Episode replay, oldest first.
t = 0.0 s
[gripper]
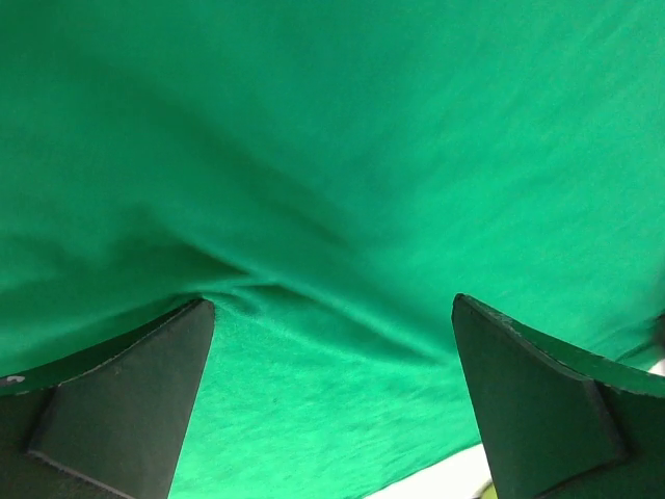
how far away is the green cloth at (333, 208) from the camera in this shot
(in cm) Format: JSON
{"answer_cm": 14}
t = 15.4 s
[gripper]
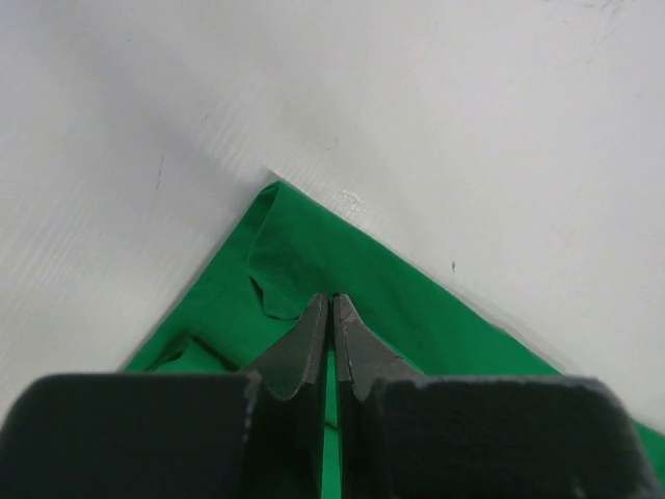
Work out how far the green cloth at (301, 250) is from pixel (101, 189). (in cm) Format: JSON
{"answer_cm": 10}
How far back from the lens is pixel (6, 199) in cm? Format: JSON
{"answer_cm": 18}
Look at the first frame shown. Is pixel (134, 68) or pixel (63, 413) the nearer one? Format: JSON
{"answer": "pixel (63, 413)"}
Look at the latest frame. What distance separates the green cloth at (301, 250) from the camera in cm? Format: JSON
{"answer_cm": 23}
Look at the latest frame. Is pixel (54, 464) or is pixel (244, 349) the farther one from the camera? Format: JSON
{"answer": "pixel (244, 349)"}
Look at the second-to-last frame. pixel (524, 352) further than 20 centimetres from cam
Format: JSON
{"answer": false}
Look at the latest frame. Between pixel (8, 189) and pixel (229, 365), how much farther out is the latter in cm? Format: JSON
{"answer_cm": 5}
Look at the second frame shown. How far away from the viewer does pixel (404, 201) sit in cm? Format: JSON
{"answer_cm": 24}
